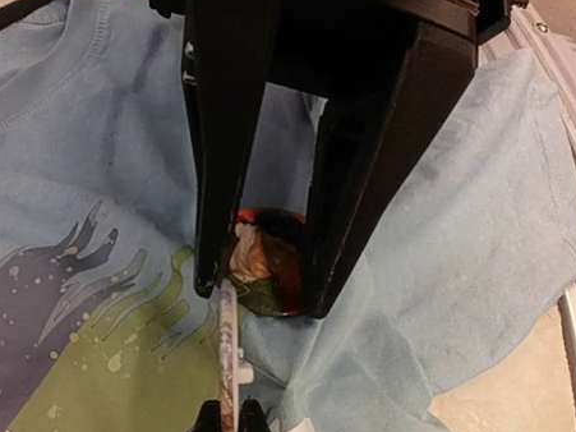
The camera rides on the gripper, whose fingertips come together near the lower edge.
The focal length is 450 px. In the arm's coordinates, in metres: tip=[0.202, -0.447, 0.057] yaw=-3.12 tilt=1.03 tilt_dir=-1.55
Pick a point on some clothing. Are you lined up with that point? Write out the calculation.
Clothing: at (10, 320)
Where the gripper would land if it went straight down: (227, 427)
Error right in the picture ≈ -0.076 m
Error up in the picture ≈ 0.033 m
Picture right, in the arm's axes = (cos(yaw), sin(yaw)) = (cos(-3.12), sin(-3.12)) = (-1.000, -0.022)
Picture up, in the arm's axes = (-sin(yaw), cos(yaw)) = (0.022, -1.000)
Move = error right · picture right + error up · picture up = -0.076 · (-1.000, -0.022) + 0.033 · (0.022, -1.000) = (0.077, -0.031) m
Target = tip + move = (0.202, -0.447) + (0.077, -0.031) = (0.279, -0.478) m
Length of the move = √(0.077² + (-0.031)²) = 0.083 m
Lined up (within 0.02 m)? 0.083 ≥ 0.02, so no
